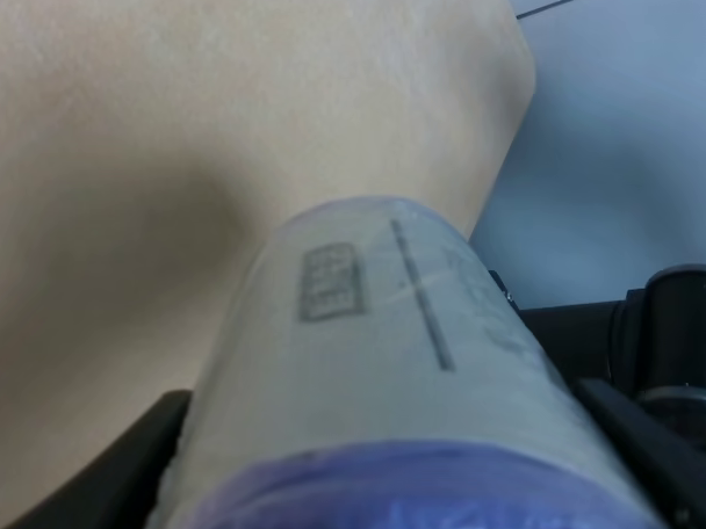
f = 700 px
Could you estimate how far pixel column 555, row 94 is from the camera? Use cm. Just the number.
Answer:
56.1
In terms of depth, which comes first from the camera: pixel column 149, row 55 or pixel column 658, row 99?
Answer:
pixel column 149, row 55
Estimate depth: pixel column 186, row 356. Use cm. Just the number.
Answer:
23.7
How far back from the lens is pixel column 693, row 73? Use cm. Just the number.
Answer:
51.4
